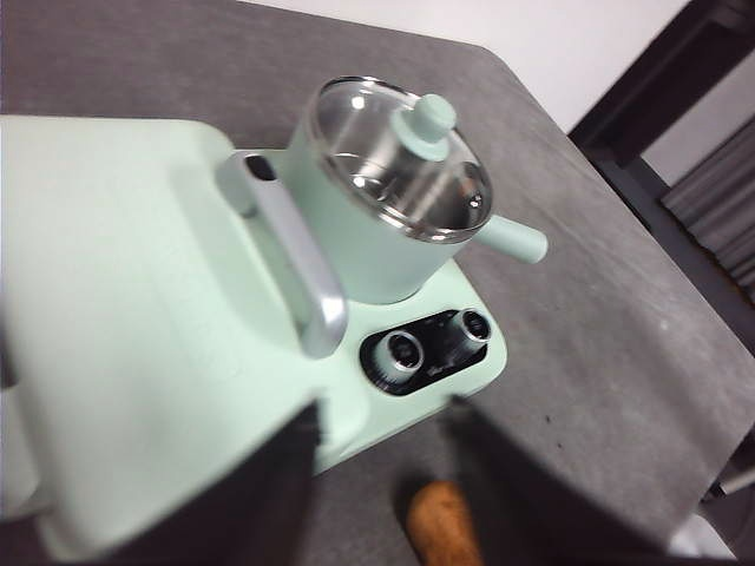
1. Is the gripper lined up with the lid at (x=392, y=146) to within 4 centimetres? (Y/N)
Y
2. Would the hand remain short of the lid at (x=392, y=146) following a 52 centimetres forward move along its axis? (Y/N)
N
